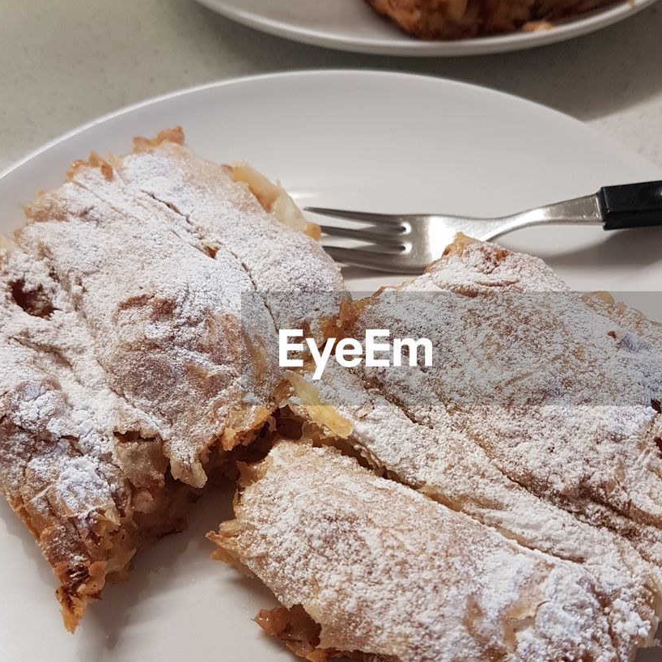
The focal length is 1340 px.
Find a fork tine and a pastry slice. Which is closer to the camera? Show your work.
Fork tine: at (360, 217), depth ~ 47.5 cm
Pastry slice: at (429, 603), depth ~ 36.0 cm
Depths: 36.0 < 47.5
Closer: pastry slice
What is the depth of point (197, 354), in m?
0.407
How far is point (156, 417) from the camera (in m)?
0.403
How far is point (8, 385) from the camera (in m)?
0.404
